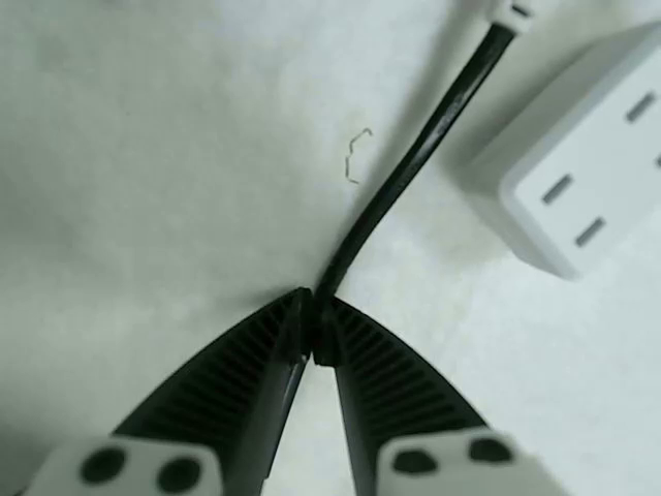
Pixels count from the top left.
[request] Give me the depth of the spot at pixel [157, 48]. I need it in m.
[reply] 0.099 m
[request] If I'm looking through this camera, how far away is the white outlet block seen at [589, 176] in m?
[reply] 0.086 m
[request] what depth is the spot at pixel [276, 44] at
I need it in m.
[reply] 0.100 m
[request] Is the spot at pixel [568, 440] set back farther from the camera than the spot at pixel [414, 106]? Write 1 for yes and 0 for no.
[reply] 1
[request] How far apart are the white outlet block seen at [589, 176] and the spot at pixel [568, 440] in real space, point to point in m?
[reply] 0.097 m
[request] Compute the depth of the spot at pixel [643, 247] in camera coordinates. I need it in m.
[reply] 0.123 m
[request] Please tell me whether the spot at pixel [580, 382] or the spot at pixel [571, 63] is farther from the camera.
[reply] the spot at pixel [580, 382]
